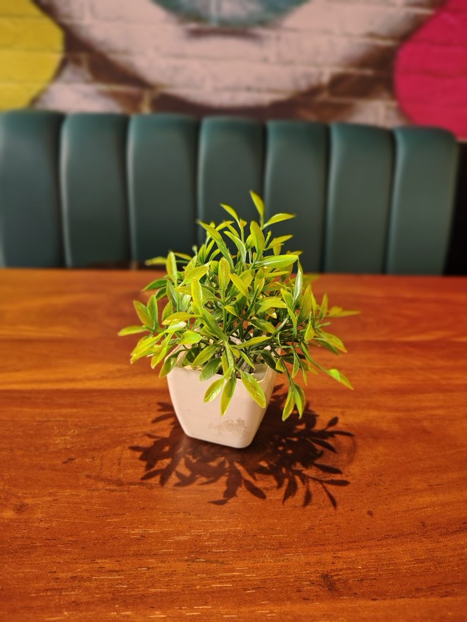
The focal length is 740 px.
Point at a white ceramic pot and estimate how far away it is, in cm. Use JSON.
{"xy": [210, 411], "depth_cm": 56.8}
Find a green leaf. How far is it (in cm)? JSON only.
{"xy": [227, 393], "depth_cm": 51.3}
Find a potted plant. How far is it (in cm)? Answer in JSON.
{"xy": [235, 328], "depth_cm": 53.9}
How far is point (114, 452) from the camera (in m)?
0.586
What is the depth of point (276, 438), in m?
0.602
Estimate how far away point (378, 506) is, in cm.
53.9
